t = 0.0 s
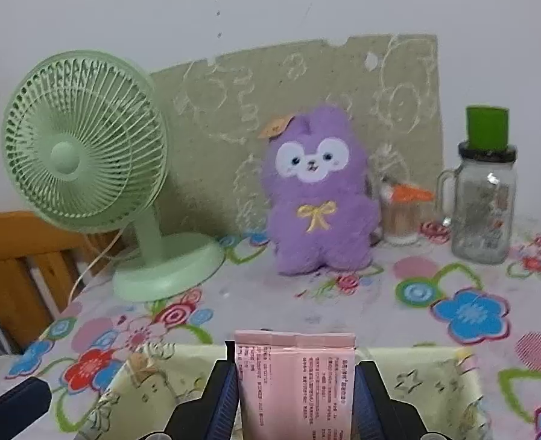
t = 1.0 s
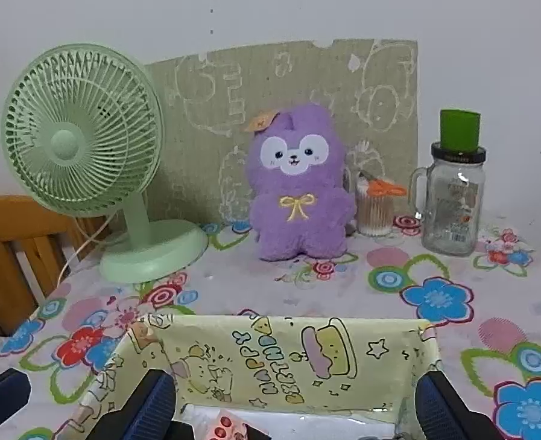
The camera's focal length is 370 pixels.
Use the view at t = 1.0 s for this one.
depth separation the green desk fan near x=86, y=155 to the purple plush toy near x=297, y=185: 9.5cm
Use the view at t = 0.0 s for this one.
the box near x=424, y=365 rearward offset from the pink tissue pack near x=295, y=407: 5.4cm
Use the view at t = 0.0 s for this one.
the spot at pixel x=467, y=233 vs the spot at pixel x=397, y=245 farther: the spot at pixel x=397, y=245
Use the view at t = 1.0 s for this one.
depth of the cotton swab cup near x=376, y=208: 50.0cm
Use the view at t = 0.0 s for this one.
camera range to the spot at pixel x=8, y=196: 65.7cm
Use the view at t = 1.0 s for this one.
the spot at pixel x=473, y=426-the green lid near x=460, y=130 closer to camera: the spot at pixel x=473, y=426
